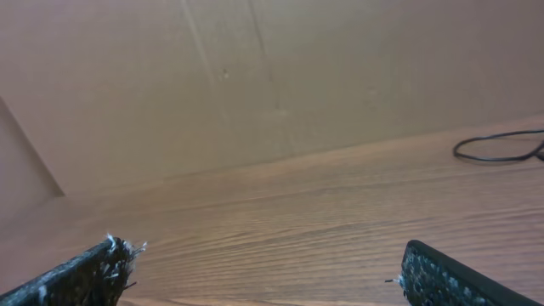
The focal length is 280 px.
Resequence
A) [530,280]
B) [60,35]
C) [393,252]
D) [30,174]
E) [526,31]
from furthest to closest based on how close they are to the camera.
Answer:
[30,174]
[60,35]
[526,31]
[393,252]
[530,280]

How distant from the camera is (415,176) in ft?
1.44

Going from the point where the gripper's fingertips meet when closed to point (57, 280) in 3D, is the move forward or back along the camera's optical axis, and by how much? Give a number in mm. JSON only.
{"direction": "back", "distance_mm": 31}

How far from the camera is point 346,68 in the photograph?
0.54 meters

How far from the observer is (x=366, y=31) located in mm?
503

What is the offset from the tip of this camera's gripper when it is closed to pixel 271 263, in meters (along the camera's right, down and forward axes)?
(0.003, 0.113, 0.269)

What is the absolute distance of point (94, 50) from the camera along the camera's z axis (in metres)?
0.66

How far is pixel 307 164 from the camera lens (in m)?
0.59

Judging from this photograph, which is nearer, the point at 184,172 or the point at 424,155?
the point at 424,155

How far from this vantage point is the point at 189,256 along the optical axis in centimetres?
43.1

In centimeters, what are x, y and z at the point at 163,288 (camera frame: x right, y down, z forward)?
(-14.9, 19.2, 38.4)

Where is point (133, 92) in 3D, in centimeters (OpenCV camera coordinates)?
(-33.7, -14.8, 68.3)

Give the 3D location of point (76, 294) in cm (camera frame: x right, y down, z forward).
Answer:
(-4.7, 3.5, 6.7)

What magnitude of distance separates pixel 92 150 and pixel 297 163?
61.7 centimetres

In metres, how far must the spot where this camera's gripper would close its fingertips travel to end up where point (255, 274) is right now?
0.29

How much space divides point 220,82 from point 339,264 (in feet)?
1.48

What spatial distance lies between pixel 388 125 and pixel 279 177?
250 mm

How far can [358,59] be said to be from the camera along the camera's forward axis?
1.731ft

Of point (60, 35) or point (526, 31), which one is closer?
point (526, 31)

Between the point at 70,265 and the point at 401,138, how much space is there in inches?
23.24

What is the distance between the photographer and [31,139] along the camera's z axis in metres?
0.85

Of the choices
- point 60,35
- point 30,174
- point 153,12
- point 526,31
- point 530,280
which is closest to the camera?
point 530,280

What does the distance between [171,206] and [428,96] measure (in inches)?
22.56

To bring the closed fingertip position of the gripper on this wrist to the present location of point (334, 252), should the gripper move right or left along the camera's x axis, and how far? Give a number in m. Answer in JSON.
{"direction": "right", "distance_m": 0.083}

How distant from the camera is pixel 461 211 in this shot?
1.136 feet

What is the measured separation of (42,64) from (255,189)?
26.00 inches

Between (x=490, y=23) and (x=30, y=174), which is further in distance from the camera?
(x=30, y=174)
